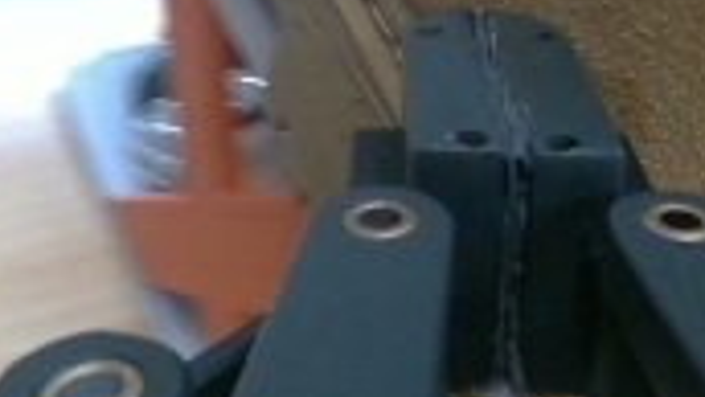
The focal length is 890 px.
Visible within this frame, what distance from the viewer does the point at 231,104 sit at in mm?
227

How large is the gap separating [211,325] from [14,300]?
0.092 metres

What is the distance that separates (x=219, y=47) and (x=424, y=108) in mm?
139

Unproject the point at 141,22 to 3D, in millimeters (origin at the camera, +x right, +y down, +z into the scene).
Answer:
(-96, -82, 411)

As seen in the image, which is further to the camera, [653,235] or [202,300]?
[202,300]

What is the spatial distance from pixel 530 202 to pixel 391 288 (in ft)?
0.077

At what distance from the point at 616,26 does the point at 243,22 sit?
8.9 centimetres

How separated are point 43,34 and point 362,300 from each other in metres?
0.362

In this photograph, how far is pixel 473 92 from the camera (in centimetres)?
9.6

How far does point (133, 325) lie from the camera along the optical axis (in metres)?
0.327

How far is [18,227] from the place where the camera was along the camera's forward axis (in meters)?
0.339

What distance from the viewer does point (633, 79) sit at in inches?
5.23

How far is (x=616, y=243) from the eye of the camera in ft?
0.244

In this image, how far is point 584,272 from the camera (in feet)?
0.284

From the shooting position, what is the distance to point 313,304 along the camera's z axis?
2.65 inches

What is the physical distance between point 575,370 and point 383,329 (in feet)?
0.114

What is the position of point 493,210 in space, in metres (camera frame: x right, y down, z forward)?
(0.014, 0.001, 0.087)

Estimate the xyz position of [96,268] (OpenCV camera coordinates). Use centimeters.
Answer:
(-9.2, 2.4, 33.7)

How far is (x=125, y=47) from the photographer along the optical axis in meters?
0.390
